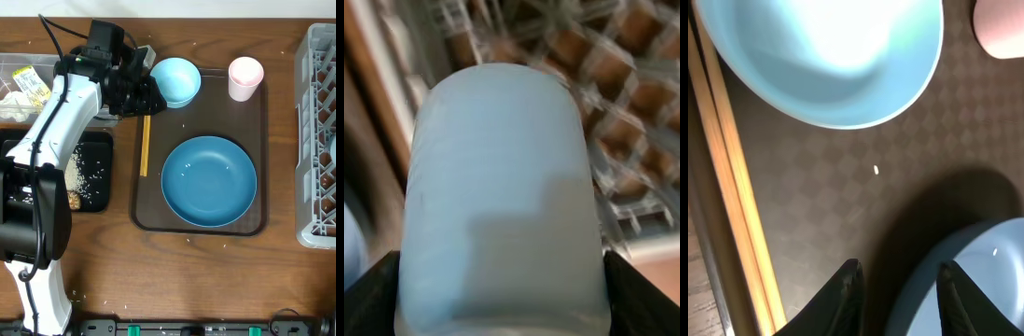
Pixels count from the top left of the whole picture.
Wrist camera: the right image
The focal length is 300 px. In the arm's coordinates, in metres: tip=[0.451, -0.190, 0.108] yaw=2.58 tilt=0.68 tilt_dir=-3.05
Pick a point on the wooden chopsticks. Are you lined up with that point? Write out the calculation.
Wooden chopsticks: pixel (724, 187)
Going straight down, the gripper lands at: (805, 212)
Gap right in the image ≈ -0.044 m
Gap up in the image ≈ 0.019 m
Image right, in the arm's axes = (cos(yaw), sin(yaw)) = (cos(2.58), sin(2.58)) = (-0.846, 0.533)
Image up, in the arm's axes = (-sin(yaw), cos(yaw)) = (-0.533, -0.846)
Move = gap right · image right + gap up · image up = -0.044 · (-0.846, 0.533) + 0.019 · (-0.533, -0.846) = (0.027, -0.040) m
Goal = tip + move = (0.451, -0.190) + (0.027, -0.040) = (0.478, -0.230) m
Length of the move = √(0.027² + (-0.040)²) = 0.048 m
Lined up (within 0.02 m)? 0.048 ≥ 0.02, so no
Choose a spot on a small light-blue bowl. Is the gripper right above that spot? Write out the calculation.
Small light-blue bowl: pixel (820, 55)
Going straight down, the gripper lands at: (805, 212)
Gap right in the image ≈ 0.010 m
Gap up in the image ≈ 0.096 m
Image right, in the arm's axes = (cos(yaw), sin(yaw)) = (cos(2.58), sin(2.58)) = (-0.846, 0.533)
Image up, in the arm's axes = (-sin(yaw), cos(yaw)) = (-0.533, -0.846)
Move = gap right · image right + gap up · image up = 0.010 · (-0.846, 0.533) + 0.096 · (-0.533, -0.846) = (-0.060, -0.076) m
Goal = tip + move = (0.451, -0.190) + (-0.060, -0.076) = (0.391, -0.266) m
Length of the move = √((-0.060)² + (-0.076)²) = 0.097 m
Lined up (within 0.02 m)? 0.097 ≥ 0.02, so no
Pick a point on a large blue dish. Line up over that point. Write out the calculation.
Large blue dish: pixel (993, 280)
Going straight down, the gripper lands at: (805, 212)
Gap right in the image ≈ 0.172 m
Gap up in the image ≈ -0.082 m
Image right, in the arm's axes = (cos(yaw), sin(yaw)) = (cos(2.58), sin(2.58)) = (-0.846, 0.533)
Image up, in the arm's axes = (-sin(yaw), cos(yaw)) = (-0.533, -0.846)
Move = gap right · image right + gap up · image up = 0.172 · (-0.846, 0.533) + (-0.082) · (-0.533, -0.846) = (-0.102, 0.161) m
Goal = tip + move = (0.451, -0.190) + (-0.102, 0.161) = (0.349, -0.029) m
Length of the move = √((-0.102)² + 0.161²) = 0.191 m
Lined up before the move (within 0.02 m)? 0.191 ≥ 0.02, so no
